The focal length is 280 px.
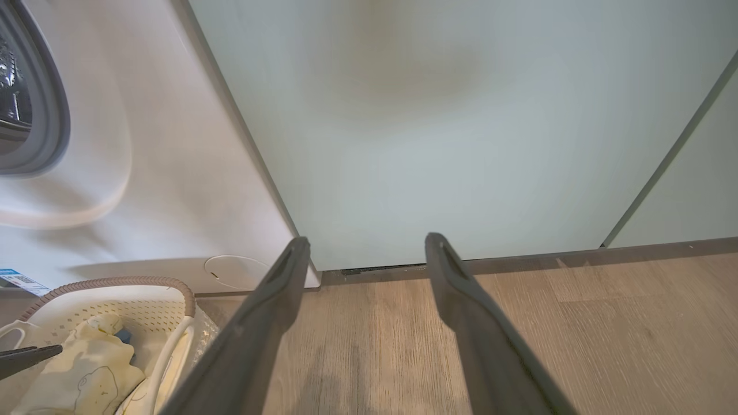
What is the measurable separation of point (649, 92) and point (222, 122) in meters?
0.363

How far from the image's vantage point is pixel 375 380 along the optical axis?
39.5cm

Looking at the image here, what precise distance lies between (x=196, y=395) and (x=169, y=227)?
364 millimetres

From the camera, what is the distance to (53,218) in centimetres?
35.7

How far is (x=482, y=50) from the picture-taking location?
0.202 m

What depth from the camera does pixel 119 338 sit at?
410mm

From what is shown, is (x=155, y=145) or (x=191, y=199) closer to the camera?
(x=155, y=145)

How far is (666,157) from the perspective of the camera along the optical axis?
0.893ft

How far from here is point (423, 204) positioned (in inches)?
12.66

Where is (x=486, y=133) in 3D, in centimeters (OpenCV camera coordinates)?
(10.8, -6.7, 25.4)

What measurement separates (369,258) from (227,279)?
23.6 cm

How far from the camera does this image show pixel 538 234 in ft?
1.208

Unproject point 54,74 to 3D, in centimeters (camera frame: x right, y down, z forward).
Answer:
(-26.9, -11.5, 22.6)

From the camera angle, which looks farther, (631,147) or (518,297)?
(518,297)

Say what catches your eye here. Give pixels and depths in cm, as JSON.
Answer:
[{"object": "washing machine", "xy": [143, 173], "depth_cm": 28.4}, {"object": "pale-green cabinet door", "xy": [460, 115], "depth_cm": 24.0}]

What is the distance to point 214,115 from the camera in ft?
0.781

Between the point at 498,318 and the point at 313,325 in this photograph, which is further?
the point at 313,325

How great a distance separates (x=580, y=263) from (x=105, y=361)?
735mm
